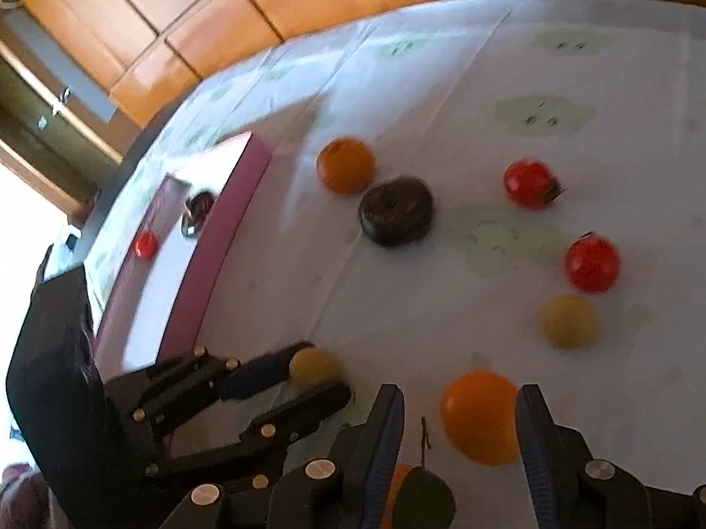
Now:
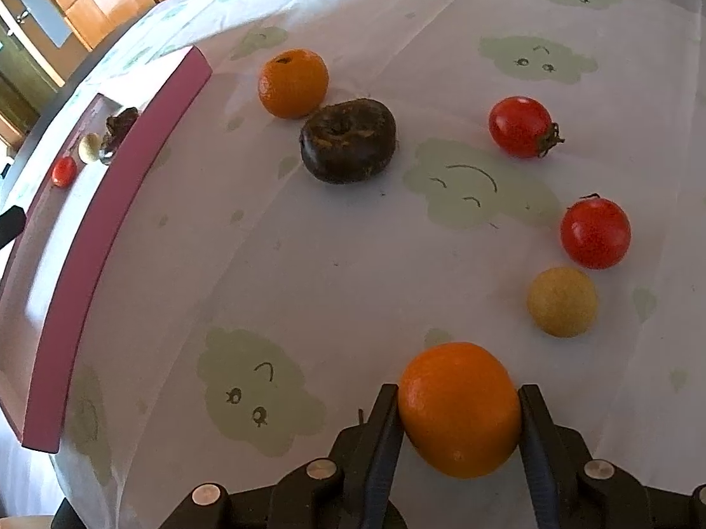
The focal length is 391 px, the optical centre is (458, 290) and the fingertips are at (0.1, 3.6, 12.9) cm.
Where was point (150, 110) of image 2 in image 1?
[226, 193]
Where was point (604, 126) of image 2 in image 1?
[603, 167]
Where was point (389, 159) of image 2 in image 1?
[430, 223]
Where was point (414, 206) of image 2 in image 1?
[454, 259]
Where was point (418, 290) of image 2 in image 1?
[461, 324]
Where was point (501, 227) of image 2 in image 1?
[521, 268]
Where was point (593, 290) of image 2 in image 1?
[593, 310]
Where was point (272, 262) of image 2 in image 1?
[349, 312]
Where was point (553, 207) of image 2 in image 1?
[560, 247]
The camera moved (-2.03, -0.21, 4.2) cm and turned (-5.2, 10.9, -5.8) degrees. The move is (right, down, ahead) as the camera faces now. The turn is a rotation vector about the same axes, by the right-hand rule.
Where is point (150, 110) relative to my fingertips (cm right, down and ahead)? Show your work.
In image 1: (226, 193)
Lens distortion: too large to triangulate
Estimated depth ≈ 17.8 cm
Right of the camera ≈ -20.5 cm
Down from the camera ≈ -12.0 cm
From the fingertips = (right, down, depth) − fingertips = (-20.5, -12.0, 17.8) − (0.1, 3.6, 12.9) = (-20.6, -15.6, 4.9) cm
If I closed now, would that point be between the fingertips? no
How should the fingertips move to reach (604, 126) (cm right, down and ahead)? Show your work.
In image 1: (603, 167)
Lens distortion: noticeable, but triangulation still works here
Corrected for the turn = (603, 167) rotated by (5.2, -10.9, 5.8) degrees = (539, 146)
Shift in x = 539 − 604 = -65 px
Pixels from centre = 539 − 458 = 81 px
Depth = (focal length × move right − pixels from centre × move ahead) / shift = (391 × (-2.03) − 81 × 4.2) / (-65) = (-793.73 − 340.2) / (-65) = -1133.93 / (-65) = 17.4 cm
Right of the camera ≈ 7.3 cm
Down from the camera ≈ -8.2 cm
From the fingertips = (right, down, depth) − fingertips = (7.3, -8.2, 17.4) − (0.1, 3.6, 12.9) = (7.2, -11.8, 4.5) cm
If I closed now, would that point be between the fingertips? no
